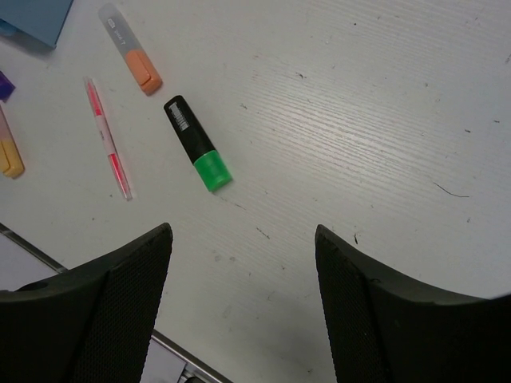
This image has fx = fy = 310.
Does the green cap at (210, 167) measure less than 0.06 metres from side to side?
yes
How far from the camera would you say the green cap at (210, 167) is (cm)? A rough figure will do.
30 centimetres
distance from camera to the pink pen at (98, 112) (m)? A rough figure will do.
0.35 metres
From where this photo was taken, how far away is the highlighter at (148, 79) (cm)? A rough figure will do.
32 centimetres
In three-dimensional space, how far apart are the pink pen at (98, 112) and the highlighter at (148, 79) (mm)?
77 millimetres
